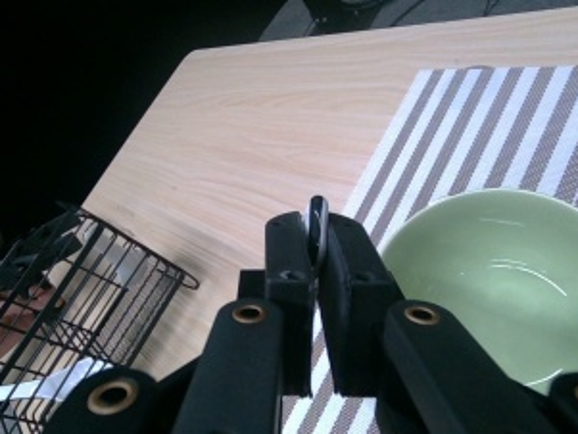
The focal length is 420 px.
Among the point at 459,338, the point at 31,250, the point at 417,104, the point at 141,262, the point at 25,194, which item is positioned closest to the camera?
the point at 459,338

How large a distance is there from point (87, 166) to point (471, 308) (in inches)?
49.56

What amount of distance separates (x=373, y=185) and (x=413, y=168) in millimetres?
37

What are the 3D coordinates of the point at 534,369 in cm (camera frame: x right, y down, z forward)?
(13.6, 8.5, 23.8)

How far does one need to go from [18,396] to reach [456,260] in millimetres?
390

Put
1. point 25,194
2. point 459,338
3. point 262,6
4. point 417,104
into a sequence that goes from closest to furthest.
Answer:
point 459,338 < point 417,104 < point 25,194 < point 262,6

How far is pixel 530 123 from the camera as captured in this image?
32.2 cm

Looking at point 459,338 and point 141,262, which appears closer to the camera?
point 459,338

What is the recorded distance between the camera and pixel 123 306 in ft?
1.598

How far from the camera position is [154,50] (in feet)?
4.465

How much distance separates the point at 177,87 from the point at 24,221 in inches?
30.29

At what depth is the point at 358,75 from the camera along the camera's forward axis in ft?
1.519

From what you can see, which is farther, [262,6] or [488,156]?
[262,6]

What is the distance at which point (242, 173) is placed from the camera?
0.489 m

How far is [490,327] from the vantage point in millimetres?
258

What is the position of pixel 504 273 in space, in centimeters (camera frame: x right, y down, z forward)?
(13.1, 3.5, 26.1)

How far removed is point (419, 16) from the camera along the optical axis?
1621 mm

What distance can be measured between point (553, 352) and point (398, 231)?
0.106 m

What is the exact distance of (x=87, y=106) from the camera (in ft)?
4.030

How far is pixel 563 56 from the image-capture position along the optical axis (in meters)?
0.337

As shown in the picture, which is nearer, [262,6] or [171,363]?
[171,363]

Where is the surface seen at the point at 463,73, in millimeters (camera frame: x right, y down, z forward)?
(157, -129, 382)

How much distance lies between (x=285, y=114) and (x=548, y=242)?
333 mm
